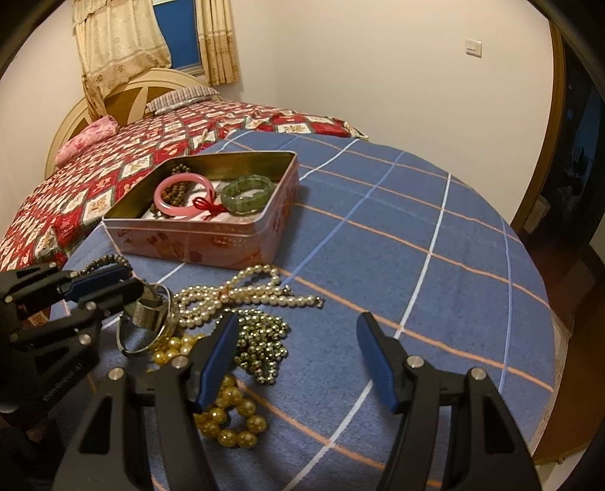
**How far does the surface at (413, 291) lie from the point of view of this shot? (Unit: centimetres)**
16.5 cm or so.

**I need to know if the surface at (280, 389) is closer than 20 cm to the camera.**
Yes.

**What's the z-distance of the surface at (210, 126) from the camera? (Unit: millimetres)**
About 528 mm.

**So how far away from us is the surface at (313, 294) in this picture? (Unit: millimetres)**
172 mm.

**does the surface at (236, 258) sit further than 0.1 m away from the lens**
Yes.

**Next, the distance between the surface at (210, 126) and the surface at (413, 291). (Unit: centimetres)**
Roughly 62.1 cm.

